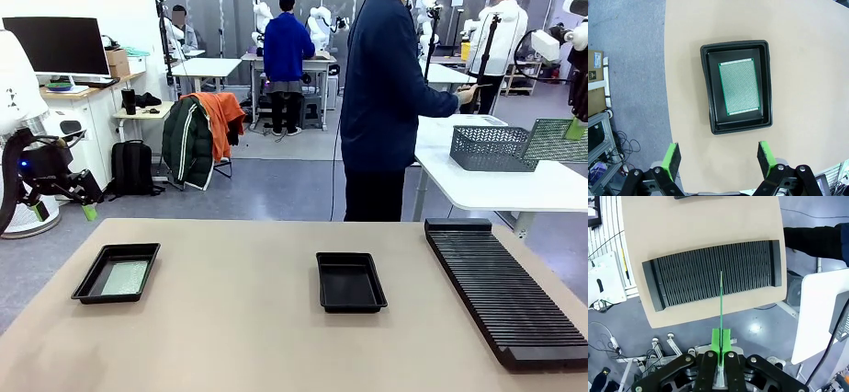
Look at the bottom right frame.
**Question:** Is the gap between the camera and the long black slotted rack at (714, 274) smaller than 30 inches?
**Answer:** Yes

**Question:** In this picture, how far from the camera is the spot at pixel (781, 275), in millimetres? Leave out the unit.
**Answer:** 569

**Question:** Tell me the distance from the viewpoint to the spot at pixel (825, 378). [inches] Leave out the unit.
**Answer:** 104.3

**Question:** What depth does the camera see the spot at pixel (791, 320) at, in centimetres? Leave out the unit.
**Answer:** 184.0

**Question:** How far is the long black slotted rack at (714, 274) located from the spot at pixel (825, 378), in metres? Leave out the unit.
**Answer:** 4.158

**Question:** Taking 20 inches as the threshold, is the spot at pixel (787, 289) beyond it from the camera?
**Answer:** Yes

